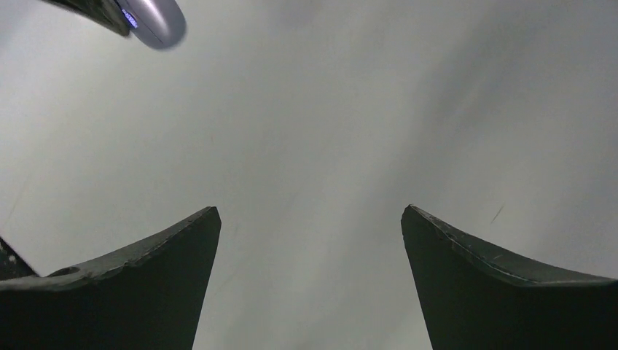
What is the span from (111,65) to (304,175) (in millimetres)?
280

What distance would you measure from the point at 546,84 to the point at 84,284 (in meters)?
0.479

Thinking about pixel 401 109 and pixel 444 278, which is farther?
pixel 401 109

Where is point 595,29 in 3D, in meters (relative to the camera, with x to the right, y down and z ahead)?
(0.356, -0.184, 0.390)

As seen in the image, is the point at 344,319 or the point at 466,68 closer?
the point at 344,319

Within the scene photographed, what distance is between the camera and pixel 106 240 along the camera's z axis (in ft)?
1.165

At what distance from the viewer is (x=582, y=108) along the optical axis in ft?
1.225

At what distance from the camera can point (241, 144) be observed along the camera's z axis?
0.370 metres

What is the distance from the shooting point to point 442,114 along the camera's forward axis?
37.3 centimetres

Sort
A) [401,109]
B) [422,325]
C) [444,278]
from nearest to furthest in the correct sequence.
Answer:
[444,278]
[422,325]
[401,109]

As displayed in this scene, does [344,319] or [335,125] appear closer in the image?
[344,319]

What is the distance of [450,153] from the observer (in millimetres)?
366

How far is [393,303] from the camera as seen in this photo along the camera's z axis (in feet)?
1.120

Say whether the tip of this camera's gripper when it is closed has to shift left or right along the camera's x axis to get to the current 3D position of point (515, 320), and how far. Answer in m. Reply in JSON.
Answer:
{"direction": "right", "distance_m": 0.045}

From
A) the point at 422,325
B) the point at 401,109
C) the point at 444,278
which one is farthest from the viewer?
the point at 401,109

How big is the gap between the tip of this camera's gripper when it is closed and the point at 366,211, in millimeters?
218

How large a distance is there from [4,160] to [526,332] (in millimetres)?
516

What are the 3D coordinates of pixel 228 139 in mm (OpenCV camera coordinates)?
(-98, -44, 371)

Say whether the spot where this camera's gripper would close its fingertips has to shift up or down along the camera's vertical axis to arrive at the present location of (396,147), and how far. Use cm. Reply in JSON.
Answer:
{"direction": "up", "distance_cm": 5.1}

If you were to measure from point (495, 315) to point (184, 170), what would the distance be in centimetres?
35.3

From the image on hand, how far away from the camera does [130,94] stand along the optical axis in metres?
0.381

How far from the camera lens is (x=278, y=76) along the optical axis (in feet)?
1.255

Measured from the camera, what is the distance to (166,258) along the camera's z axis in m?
0.094

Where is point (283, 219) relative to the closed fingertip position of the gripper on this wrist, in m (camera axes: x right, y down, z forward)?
(-0.032, 0.031, 0.207)

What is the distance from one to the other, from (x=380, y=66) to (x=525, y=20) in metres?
0.197

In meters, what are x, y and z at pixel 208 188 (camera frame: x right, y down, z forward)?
(-0.120, 0.014, 0.363)

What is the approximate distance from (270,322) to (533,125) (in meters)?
0.382
